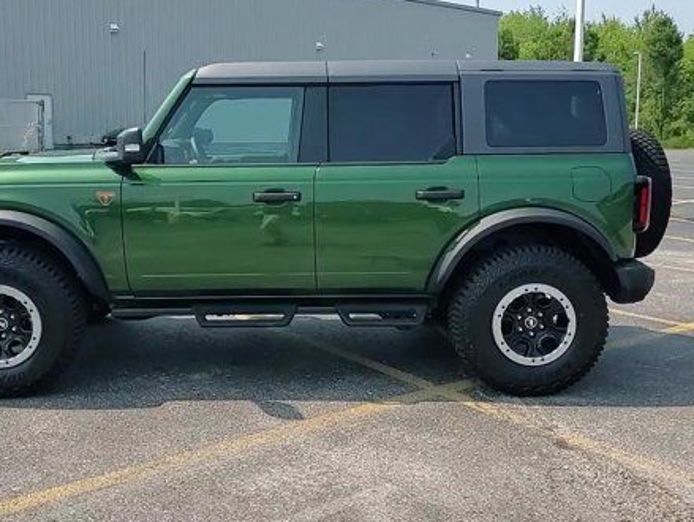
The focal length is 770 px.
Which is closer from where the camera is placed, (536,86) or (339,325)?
(536,86)

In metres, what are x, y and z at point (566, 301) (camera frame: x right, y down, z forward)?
(1.27, 0.23, 4.60)

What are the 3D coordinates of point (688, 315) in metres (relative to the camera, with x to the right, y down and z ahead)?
(2.87, 0.45, 6.76)

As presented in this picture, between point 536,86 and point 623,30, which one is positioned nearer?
point 536,86

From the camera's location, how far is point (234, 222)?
4.39m

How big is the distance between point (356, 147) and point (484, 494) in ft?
6.86

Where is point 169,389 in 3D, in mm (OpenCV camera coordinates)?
(-1067, 775, 4600)

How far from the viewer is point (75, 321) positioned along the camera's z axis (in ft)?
14.5

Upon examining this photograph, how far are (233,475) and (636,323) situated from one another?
4.12m

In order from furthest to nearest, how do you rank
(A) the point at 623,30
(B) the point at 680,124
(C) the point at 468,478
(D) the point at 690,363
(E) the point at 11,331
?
1. (A) the point at 623,30
2. (B) the point at 680,124
3. (D) the point at 690,363
4. (E) the point at 11,331
5. (C) the point at 468,478

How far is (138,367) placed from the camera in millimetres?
5008

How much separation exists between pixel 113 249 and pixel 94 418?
96 cm

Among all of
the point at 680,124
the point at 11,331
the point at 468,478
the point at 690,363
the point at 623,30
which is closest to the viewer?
the point at 468,478

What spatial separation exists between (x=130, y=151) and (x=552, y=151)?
2.46 metres

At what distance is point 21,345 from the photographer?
4.41 m

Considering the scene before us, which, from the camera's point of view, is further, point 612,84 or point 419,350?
point 419,350

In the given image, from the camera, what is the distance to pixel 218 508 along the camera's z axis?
10.5 feet

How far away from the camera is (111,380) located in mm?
4756

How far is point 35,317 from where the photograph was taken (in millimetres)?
4356

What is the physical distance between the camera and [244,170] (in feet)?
14.6

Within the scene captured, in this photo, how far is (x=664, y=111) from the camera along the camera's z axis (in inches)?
2205

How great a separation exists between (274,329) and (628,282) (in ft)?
8.64

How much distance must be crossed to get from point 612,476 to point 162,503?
2.02m
